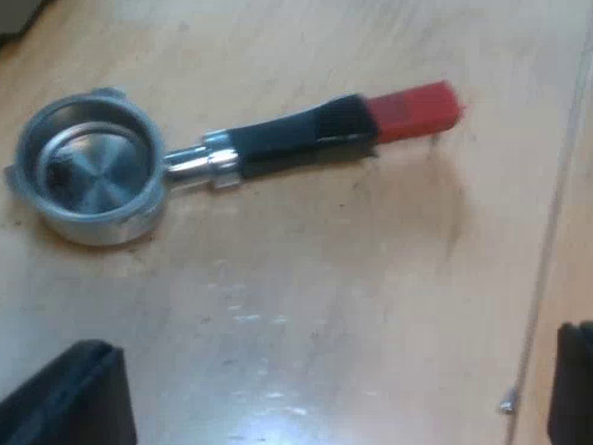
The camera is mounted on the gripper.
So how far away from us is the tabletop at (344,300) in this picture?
I'd estimate 0.328 meters.
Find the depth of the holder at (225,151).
Estimated at 0.324 meters.
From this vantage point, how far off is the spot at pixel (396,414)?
Roughly 0.309 meters from the viewpoint.
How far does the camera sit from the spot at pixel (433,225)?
The depth is 0.351 meters.
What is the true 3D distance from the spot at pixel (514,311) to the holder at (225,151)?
Estimated: 0.153 meters.
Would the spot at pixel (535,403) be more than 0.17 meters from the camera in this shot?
yes
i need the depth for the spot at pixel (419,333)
Maybe 0.326 meters.
